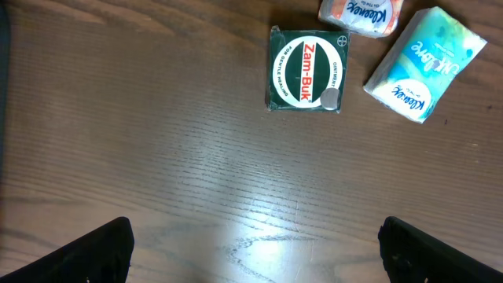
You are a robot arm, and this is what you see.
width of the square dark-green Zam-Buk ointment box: 6.0cm
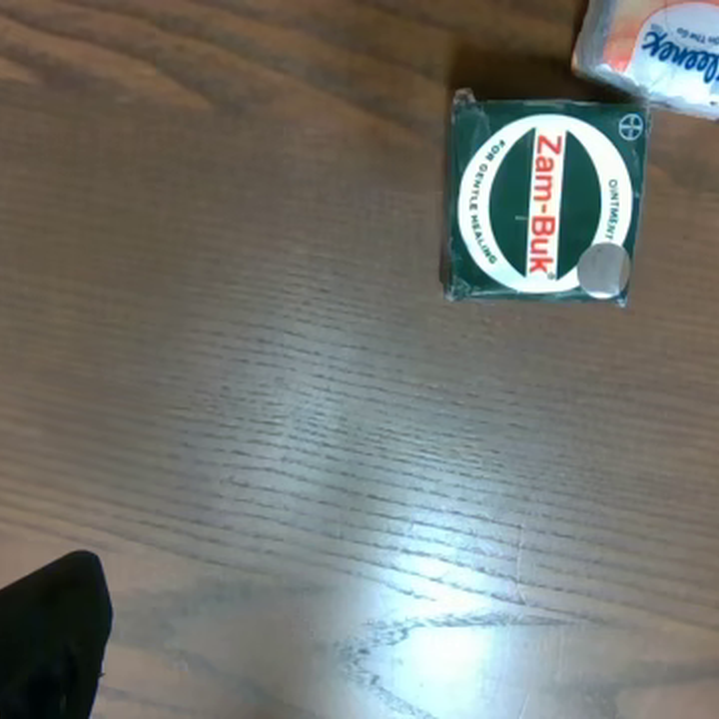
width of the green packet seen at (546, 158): 6.0cm
